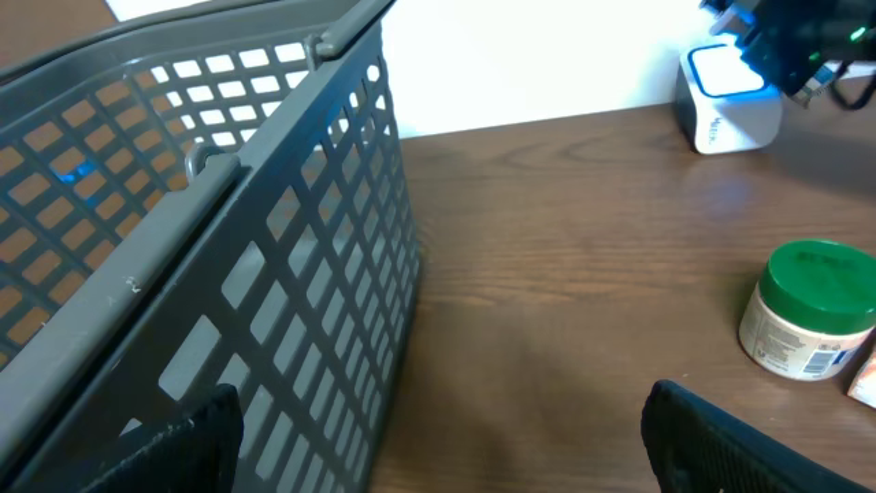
### Does the extended centerline of the gripper come within 3 cm of the basket at pixel (208,241)? Return a boolean.
false

### How far must the arm move sideways so the gripper is aligned with the jar at pixel (810,312)?
23.6 cm to the right

### how far away is the basket at pixel (208,241) from the camera in this shot
12.4 cm

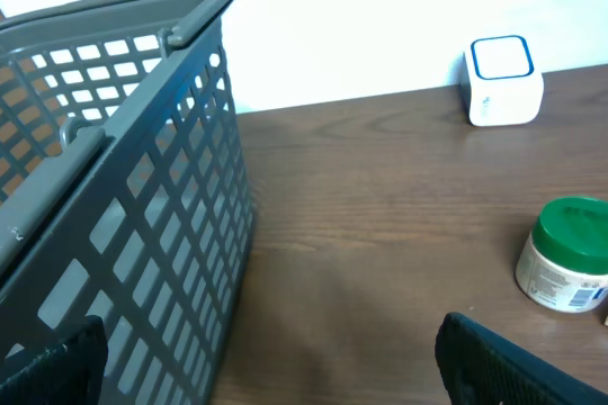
### How far must the arm move sideways so the gripper is aligned with the jar at pixel (574,257)?
23.6 cm to the right

### how far away is the basket at pixel (112,241) from the camera in this shot
16.6 cm

